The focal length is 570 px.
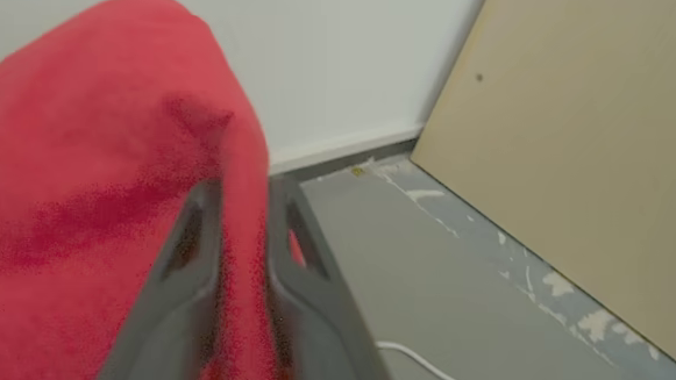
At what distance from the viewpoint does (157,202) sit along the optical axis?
0.398 ft

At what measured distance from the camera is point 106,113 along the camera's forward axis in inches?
4.90

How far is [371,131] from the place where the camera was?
969mm

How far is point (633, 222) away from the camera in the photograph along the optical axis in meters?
0.87

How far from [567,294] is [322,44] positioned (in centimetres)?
54.7

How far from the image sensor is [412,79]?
951 millimetres

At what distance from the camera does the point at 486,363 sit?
749 millimetres

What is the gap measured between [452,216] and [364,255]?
23.8cm

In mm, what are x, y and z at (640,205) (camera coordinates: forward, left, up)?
(861, -425, -21)

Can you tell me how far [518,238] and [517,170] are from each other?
0.391 ft

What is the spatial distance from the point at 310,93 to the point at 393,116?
0.725 ft

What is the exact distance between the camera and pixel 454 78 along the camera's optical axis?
1.00 meters

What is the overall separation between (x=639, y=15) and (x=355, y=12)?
1.229 feet

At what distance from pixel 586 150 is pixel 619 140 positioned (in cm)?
4.7

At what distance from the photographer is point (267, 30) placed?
2.232 feet

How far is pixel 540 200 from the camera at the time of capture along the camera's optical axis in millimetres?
959

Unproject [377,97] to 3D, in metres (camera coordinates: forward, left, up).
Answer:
(0.917, -0.061, 0.148)

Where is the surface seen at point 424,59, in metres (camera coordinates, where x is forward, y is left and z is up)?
(0.940, -0.137, 0.211)
